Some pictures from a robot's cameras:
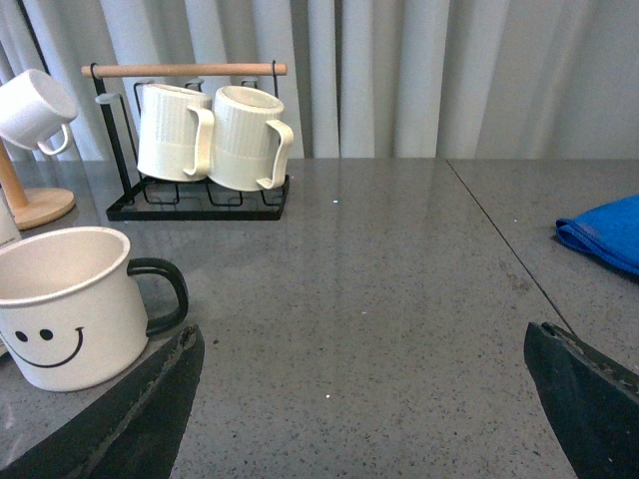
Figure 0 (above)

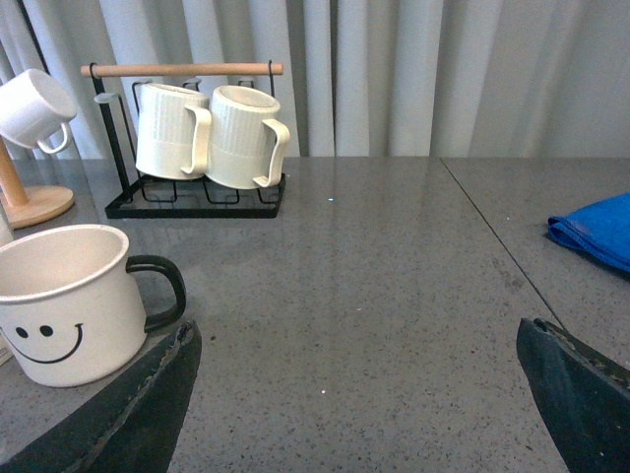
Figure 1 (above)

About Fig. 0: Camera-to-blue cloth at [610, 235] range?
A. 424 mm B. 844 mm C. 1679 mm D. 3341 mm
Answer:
A.
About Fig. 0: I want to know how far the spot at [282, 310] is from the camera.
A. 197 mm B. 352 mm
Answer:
B.
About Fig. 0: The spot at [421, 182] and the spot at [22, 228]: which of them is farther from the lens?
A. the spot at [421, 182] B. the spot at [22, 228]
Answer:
A.
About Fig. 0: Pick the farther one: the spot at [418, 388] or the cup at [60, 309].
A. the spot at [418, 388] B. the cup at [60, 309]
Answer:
A.
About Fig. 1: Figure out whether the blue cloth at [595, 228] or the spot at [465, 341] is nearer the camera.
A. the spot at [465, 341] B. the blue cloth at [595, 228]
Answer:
A.
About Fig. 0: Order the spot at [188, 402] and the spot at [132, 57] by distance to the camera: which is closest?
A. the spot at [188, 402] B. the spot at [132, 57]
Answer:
A.
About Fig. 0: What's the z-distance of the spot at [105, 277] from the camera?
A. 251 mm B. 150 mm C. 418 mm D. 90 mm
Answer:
A.
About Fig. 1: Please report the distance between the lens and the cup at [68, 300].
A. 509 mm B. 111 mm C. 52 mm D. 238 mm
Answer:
D.
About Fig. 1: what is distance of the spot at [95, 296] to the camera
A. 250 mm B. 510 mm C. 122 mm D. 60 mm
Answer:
A.
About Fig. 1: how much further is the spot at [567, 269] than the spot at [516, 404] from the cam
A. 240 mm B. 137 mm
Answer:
B.
